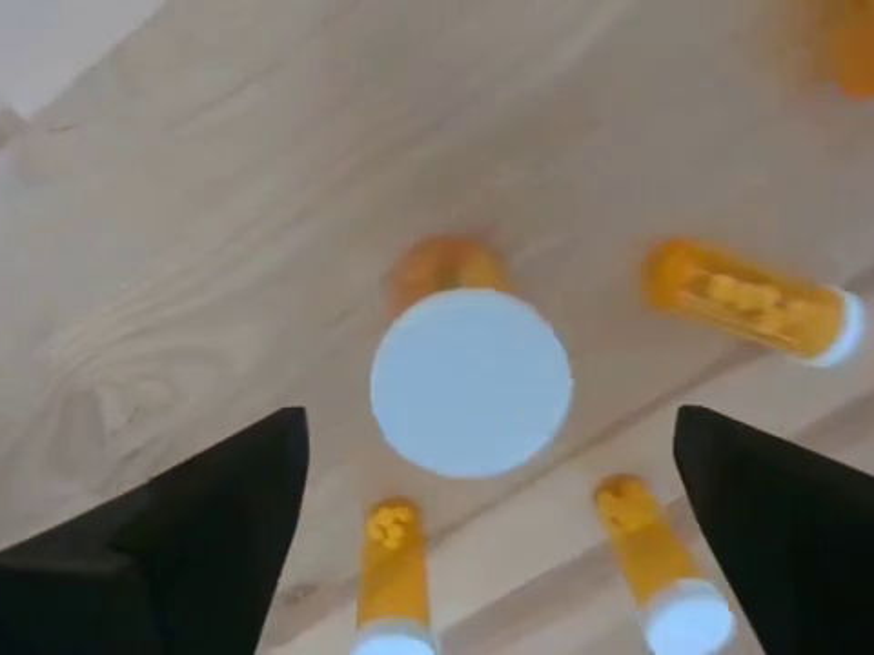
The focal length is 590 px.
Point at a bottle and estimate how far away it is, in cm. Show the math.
Pixel: (794, 315)
Edges: (645, 267), (860, 338)
Apparent size = √((860 − 645)² + (338 − 267)²) = 226 px
Physical size ≈ 6.7 cm
Depth = focal length × physical size / apparent size = 590 × 6.7 / 226 = 17.5 cm
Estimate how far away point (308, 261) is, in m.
0.182
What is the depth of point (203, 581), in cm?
7.0
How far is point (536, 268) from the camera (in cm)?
18.8
